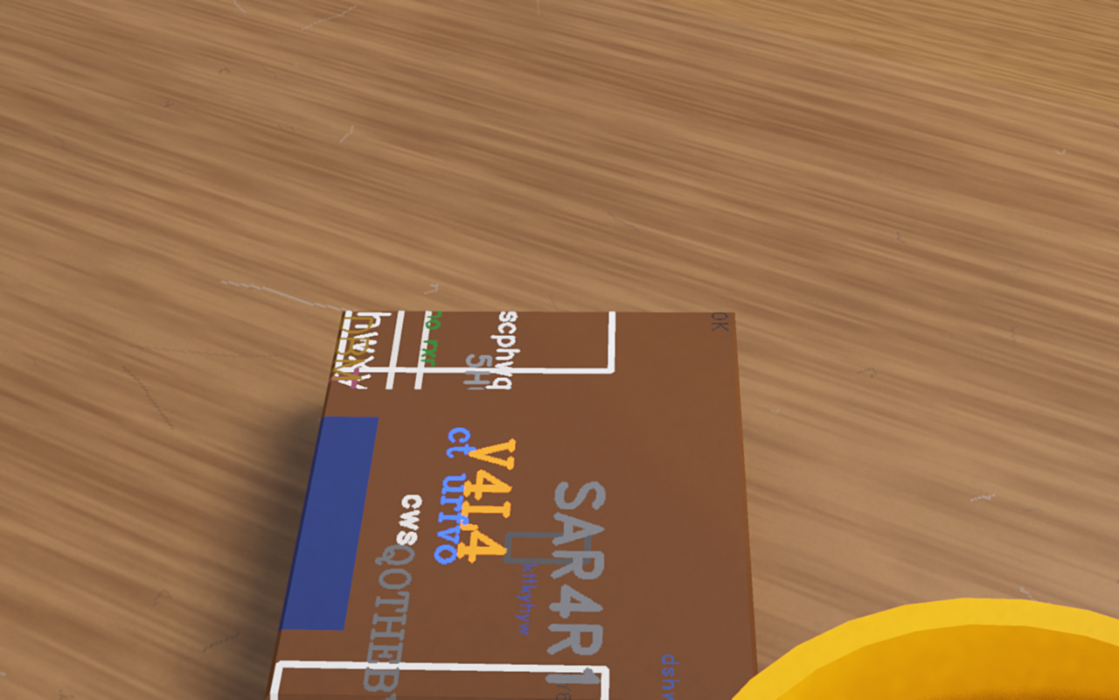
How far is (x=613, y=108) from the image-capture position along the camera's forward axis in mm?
352

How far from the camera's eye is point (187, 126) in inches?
13.87

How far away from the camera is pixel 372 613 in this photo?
223 mm

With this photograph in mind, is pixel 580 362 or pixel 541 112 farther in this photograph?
pixel 541 112

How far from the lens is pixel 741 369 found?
291 mm

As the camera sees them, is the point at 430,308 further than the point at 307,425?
Yes

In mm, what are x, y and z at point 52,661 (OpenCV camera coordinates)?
(-87, 53, 249)

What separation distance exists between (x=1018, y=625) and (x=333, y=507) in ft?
0.421

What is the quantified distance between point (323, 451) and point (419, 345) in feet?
0.094

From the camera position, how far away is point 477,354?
0.261 metres

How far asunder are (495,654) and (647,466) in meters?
0.043

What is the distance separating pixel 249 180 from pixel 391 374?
100mm

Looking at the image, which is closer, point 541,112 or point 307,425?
point 307,425

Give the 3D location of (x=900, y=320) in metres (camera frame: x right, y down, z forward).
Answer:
(0.070, -0.006, 0.299)

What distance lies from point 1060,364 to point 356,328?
140 millimetres

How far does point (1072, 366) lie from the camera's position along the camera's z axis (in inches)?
11.36

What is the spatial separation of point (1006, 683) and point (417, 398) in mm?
131

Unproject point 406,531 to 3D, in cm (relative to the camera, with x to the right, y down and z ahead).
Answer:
(-2.5, 2.9, 23.4)

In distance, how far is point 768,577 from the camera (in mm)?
256

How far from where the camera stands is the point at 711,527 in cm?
23.3

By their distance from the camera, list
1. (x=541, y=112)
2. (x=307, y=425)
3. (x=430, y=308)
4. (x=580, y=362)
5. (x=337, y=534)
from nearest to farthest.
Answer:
1. (x=337, y=534)
2. (x=580, y=362)
3. (x=307, y=425)
4. (x=430, y=308)
5. (x=541, y=112)

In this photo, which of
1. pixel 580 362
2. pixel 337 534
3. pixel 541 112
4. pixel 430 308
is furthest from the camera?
pixel 541 112

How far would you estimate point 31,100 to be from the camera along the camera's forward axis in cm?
36.2
